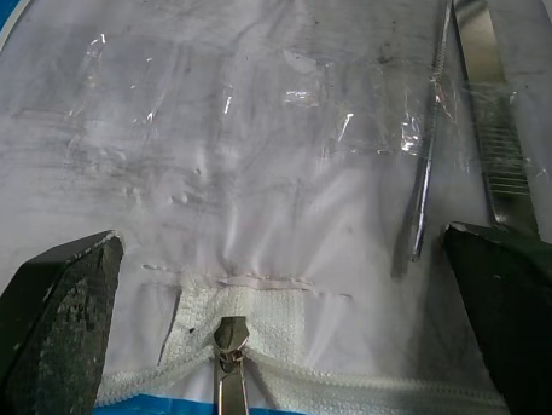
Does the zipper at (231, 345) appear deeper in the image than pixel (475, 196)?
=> no
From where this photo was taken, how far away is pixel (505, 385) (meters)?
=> approximately 0.079 meters
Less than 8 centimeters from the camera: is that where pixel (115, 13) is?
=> no
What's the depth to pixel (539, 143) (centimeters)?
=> approximately 12.2 centimeters
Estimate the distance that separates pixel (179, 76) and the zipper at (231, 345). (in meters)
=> approximately 0.081 meters
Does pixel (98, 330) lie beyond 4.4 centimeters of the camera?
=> yes
